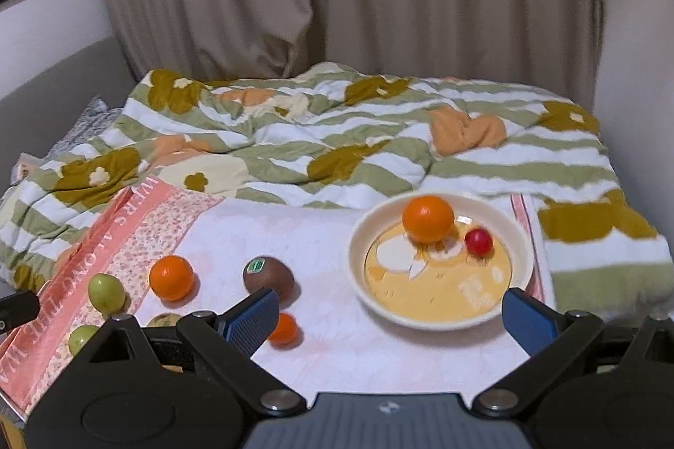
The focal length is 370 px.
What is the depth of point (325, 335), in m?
0.345
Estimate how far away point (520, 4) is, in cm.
120.9
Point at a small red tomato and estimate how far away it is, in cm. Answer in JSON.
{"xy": [478, 242], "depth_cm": 39.7}
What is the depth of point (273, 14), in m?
1.236
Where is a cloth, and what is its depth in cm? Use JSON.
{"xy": [333, 346], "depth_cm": 33.5}
